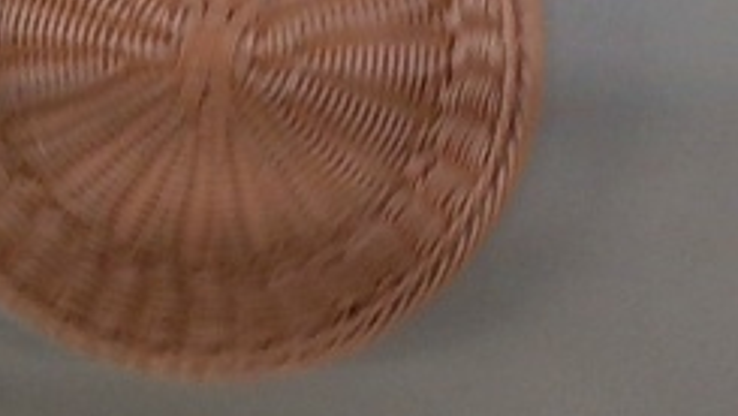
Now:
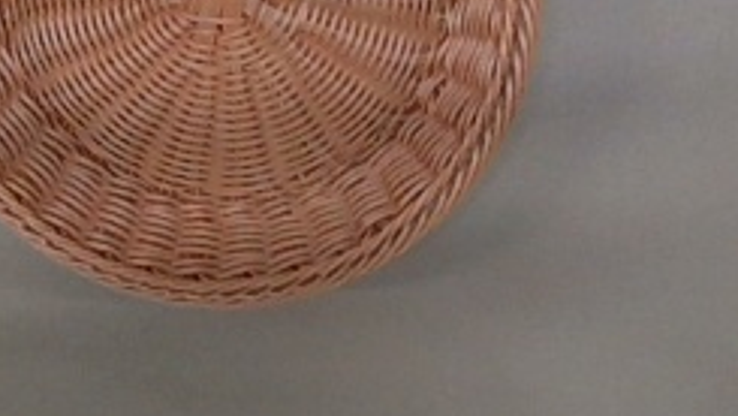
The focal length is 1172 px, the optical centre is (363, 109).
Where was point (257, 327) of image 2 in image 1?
[224, 396]
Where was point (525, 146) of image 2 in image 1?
[514, 230]
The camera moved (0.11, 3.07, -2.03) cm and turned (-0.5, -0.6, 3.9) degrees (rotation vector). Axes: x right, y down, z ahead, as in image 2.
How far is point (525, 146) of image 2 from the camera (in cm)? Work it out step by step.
In image 1: (514, 230)
Lens distortion: small
Corrected for the turn = (514, 230) rotated by (0.5, 0.6, -3.9) degrees = (534, 209)
Disparity in y = 209 - 146 = 63 px
Pixels from centre = 209 - 109 = 100 px
Depth = (focal length · move down - pixels from centre · move ahead) / disparity = (1172 · 3.07 - 100 · (-2.03)) / 63 = (3598.04 - (-203)) / 63 = 3801.04 / 63 = 60.3 cm
